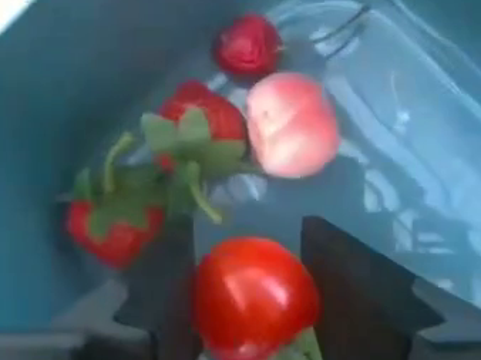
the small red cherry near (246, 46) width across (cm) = 2.3
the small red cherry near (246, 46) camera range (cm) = 15.3
